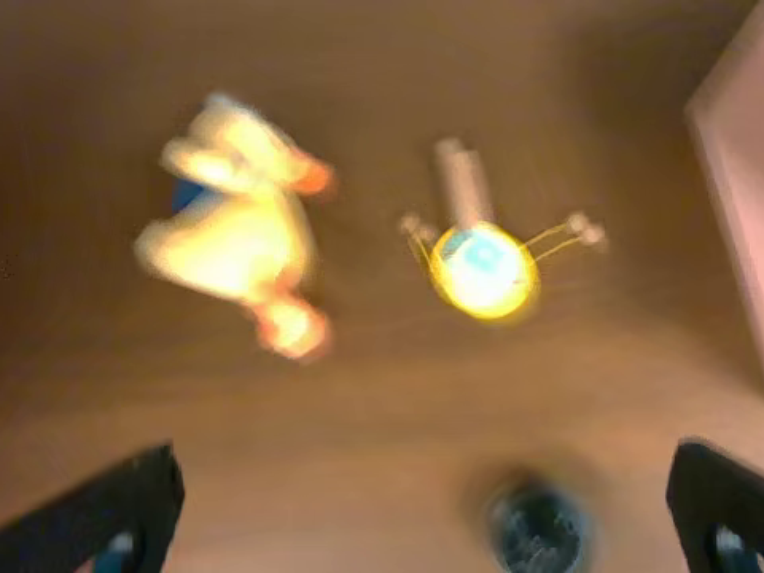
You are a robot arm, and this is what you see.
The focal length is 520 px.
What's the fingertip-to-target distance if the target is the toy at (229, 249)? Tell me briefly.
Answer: Roughly 22 centimetres.
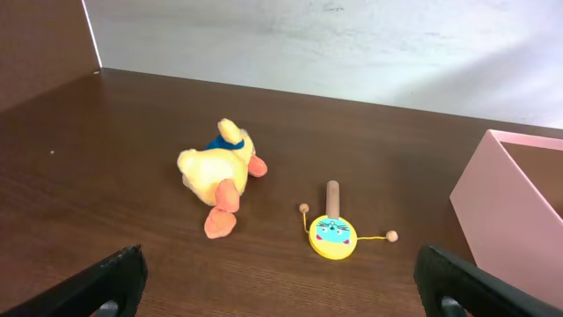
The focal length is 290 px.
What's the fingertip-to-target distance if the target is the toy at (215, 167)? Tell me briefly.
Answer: Roughly 22 centimetres.
